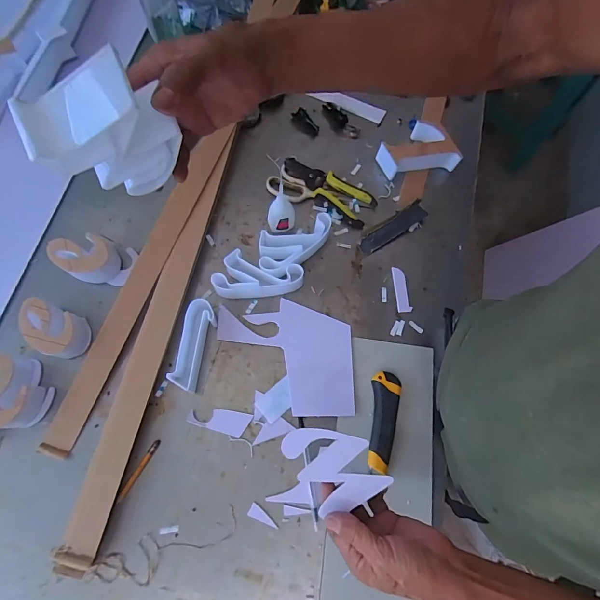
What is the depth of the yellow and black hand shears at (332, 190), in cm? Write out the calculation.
Edges: (282, 170), (364, 224)
Physical span across the view ≈ 17.2 cm
Span in pixels = √((364 - 282)² + (224 - 170)²) = 98 px
Focal length ≈ 360 px
Distance = focal length · physical span / span in pixels = 360 · 17.2 / 98 = 63.2 cm
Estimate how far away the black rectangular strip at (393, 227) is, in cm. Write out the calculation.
Edges: (359, 250), (422, 208)
Physical span across the view ≈ 12.9 cm
Span in pixels = √((422 - 359)² + (250 - 208)²) = 76 px
Distance = focal length · physical span / span in pixels = 360 · 12.9 / 76 = 61.1 cm
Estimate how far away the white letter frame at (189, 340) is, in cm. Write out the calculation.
Edges: (207, 300), (179, 387)
Physical span across the view ≈ 13.4 cm
Span in pixels = √((207 - 179)² + (387 - 300)²) = 91 px
Distance = focal length · physical span / span in pixels = 360 · 13.4 / 91 = 53.0 cm
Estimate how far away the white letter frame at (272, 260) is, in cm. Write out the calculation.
Edges: (210, 278), (324, 244)
Physical span across the view ≈ 19.1 cm
Span in pixels = √((324 - 210)² + (278 - 244)²) = 119 px
Distance = focal length · physical span / span in pixels = 360 · 19.1 / 119 = 57.8 cm
